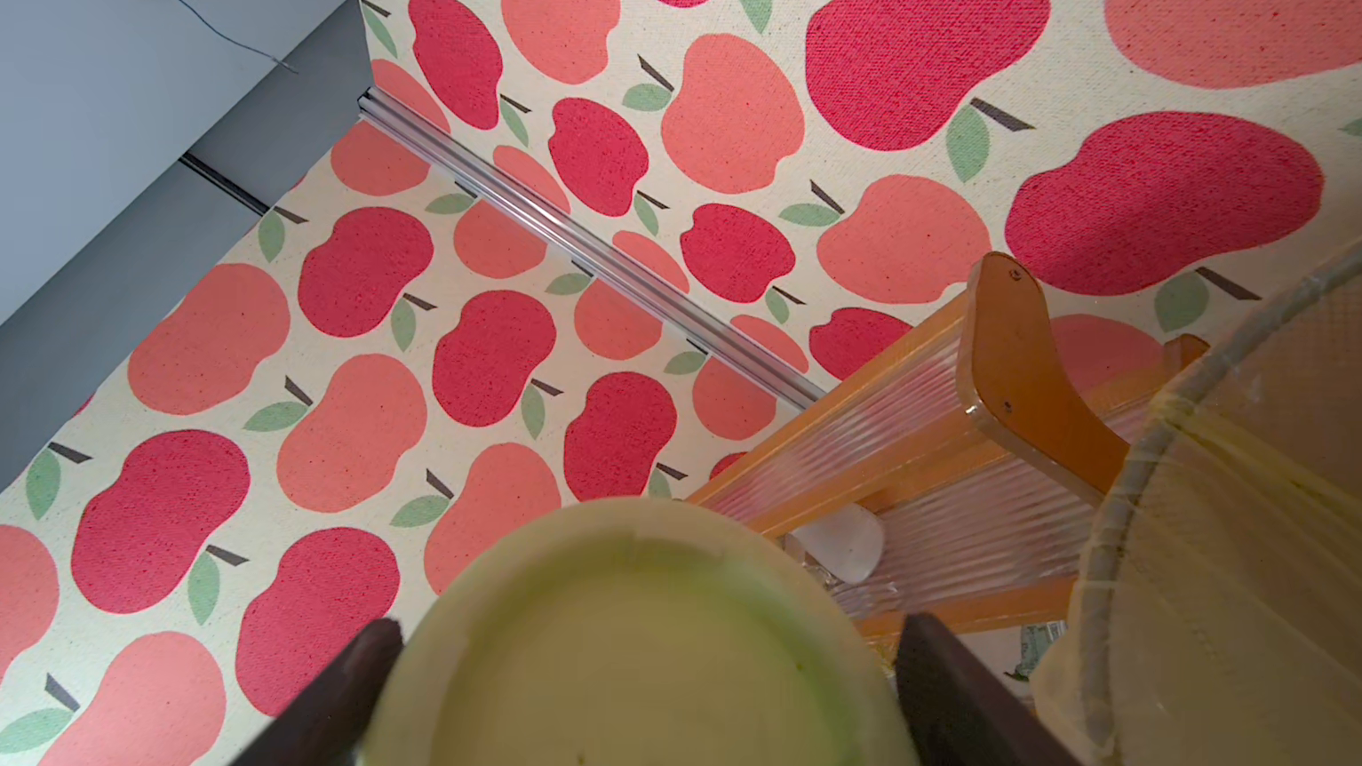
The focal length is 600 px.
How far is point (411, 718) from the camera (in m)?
0.079
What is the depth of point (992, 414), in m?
0.268
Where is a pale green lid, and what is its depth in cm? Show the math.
Position in the image: (636, 700)
Opposite edges: (387, 682), (886, 682)
Size in the image = 886 - 387 = 499 px
Physical size ~ 7.1 cm
Depth = focal length * physical size / size in the image = 600 * 7.1 / 499 = 8.5 cm
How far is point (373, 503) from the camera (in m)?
0.728
